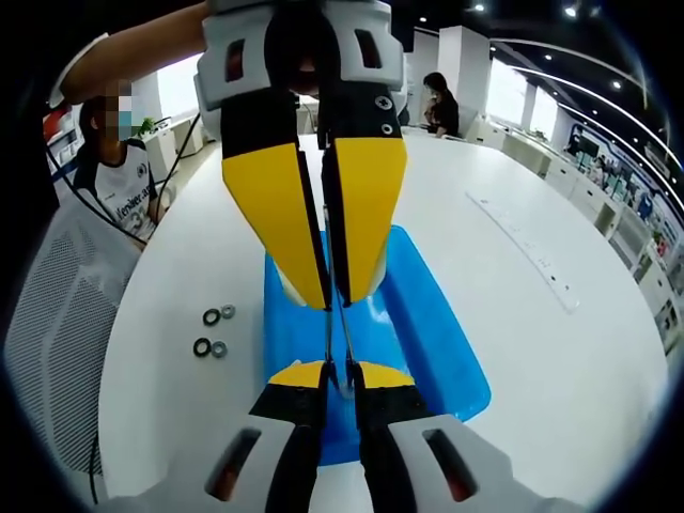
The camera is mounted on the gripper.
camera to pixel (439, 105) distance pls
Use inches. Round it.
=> 61 in.
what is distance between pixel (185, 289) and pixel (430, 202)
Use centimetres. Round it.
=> 37 cm.
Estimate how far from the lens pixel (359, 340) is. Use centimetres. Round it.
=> 17 cm.
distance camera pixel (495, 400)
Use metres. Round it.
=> 0.13 m.
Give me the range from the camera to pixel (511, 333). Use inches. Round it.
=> 7 in.
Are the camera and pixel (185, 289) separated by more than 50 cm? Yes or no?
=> No.
